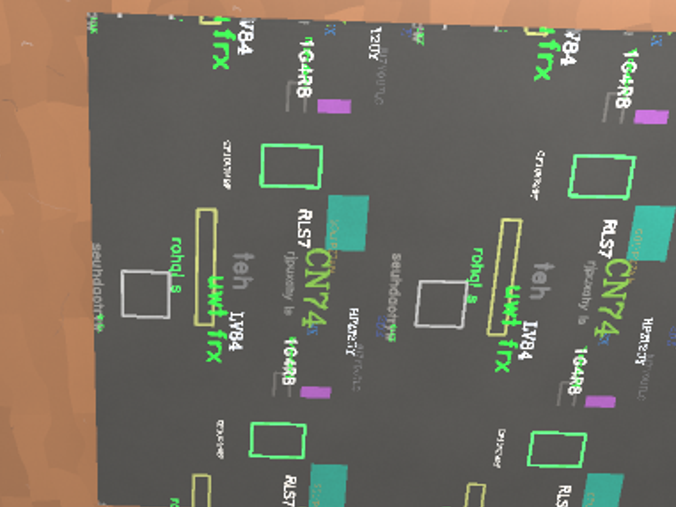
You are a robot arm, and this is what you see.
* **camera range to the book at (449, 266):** 7.0 inches.
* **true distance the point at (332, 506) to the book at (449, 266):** 2.9 inches.
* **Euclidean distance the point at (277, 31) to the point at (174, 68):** 1.0 inches.
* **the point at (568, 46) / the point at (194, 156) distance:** 3.5 inches.
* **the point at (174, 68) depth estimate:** 6.1 inches.
